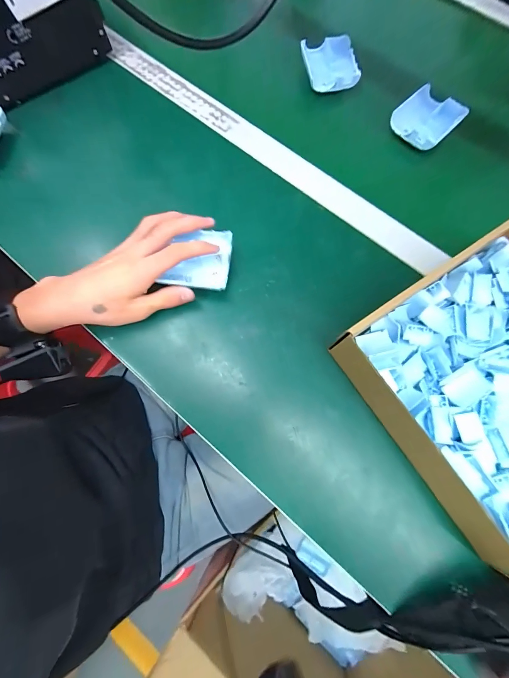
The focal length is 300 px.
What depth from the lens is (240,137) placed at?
397mm

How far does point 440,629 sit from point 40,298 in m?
0.455

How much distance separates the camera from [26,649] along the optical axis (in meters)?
0.200

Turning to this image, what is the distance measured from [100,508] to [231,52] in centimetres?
78.6

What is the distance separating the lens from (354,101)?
0.408 m

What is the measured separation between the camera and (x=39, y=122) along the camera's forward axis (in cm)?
40.1

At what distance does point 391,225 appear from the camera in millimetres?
367

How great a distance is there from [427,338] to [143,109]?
47.6 centimetres

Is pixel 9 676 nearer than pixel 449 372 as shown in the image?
Yes

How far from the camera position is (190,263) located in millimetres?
340

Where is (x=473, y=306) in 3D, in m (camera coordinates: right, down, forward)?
(0.220, -0.034, 0.305)

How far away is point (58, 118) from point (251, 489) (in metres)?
0.603

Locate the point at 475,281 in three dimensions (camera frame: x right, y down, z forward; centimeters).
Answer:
(22.6, -6.0, 30.9)

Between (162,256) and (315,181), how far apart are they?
0.748ft

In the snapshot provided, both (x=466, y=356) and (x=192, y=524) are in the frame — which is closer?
(x=466, y=356)

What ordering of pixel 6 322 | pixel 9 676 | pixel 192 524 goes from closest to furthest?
1. pixel 9 676
2. pixel 6 322
3. pixel 192 524

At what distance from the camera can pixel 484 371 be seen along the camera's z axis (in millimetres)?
295

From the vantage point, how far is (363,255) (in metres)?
0.351

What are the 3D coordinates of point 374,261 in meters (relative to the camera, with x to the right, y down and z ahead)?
(0.139, -0.091, 0.347)

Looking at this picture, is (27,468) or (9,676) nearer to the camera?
(9,676)

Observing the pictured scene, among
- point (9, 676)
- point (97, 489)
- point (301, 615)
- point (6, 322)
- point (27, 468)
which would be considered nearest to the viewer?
point (9, 676)

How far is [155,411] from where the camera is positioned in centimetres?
49.8

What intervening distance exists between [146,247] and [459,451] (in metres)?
0.344
